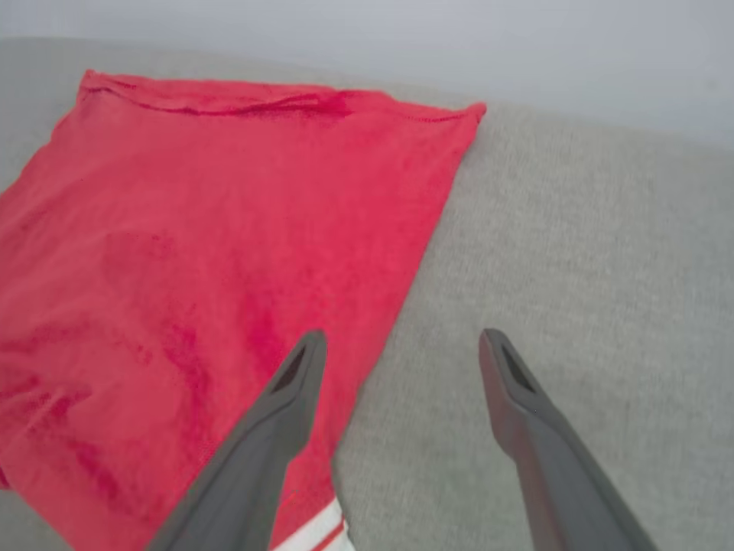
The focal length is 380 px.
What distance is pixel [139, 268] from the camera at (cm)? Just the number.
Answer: 25
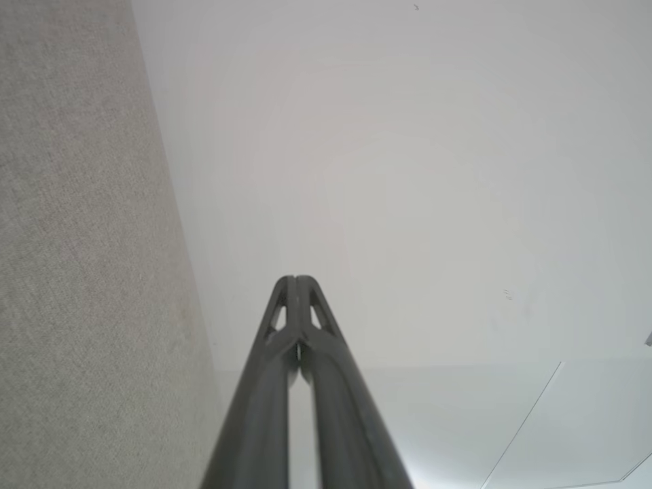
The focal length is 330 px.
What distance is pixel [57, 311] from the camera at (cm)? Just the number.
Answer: 18
